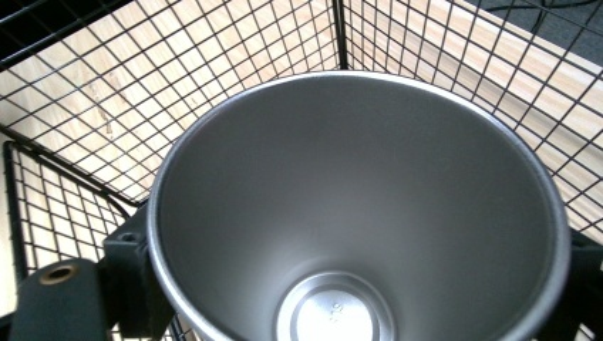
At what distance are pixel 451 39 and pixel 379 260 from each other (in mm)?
235

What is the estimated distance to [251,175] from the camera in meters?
0.096

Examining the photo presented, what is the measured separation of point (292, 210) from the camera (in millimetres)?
112

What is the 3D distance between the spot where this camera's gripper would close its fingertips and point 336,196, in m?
0.005

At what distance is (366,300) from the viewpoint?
0.120m

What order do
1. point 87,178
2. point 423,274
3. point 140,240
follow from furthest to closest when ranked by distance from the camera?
point 87,178
point 423,274
point 140,240

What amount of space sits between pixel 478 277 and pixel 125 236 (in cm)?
8.4

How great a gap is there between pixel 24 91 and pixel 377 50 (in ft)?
1.267

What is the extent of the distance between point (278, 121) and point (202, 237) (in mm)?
40

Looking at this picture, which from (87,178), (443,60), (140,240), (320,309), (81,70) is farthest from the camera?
(81,70)

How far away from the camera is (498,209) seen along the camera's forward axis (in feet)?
0.251

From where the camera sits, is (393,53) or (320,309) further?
(393,53)

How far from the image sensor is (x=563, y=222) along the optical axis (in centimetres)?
6.0

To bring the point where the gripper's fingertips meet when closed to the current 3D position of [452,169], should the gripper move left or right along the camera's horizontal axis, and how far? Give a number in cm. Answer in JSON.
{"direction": "right", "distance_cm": 3.4}

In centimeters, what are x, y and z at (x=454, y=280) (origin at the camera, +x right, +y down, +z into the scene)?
(4.3, 3.1, 8.6)

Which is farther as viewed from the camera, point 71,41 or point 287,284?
point 71,41

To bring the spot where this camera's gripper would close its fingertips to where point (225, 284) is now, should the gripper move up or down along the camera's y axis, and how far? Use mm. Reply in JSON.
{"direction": "down", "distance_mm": 27}

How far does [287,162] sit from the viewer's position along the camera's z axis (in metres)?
0.101

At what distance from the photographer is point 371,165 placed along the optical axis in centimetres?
10.2

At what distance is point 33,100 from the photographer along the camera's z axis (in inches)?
13.23

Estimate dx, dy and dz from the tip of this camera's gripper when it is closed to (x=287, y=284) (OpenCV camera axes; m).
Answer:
(-0.014, 0.039, 0.011)

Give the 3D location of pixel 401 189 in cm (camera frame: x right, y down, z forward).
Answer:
(3.3, 0.6, 10.0)

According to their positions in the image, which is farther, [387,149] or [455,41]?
[455,41]

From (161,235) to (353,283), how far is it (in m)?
0.086

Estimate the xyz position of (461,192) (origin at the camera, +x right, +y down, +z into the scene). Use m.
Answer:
(0.045, 0.006, 0.086)

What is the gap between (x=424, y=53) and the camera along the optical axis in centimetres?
26.5

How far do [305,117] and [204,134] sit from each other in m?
0.031
